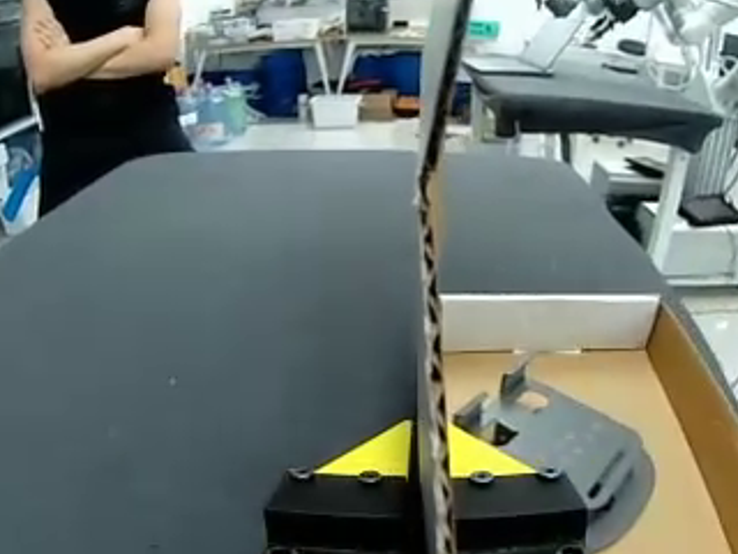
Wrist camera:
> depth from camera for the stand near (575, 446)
about 19.7 centimetres
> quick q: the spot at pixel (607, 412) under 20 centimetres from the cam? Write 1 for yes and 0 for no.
0
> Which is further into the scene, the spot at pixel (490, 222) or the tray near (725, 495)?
the spot at pixel (490, 222)
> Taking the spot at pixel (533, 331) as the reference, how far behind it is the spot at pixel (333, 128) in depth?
about 366.9 centimetres
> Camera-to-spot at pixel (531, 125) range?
about 119.9 centimetres
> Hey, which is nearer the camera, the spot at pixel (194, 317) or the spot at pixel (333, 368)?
the spot at pixel (333, 368)
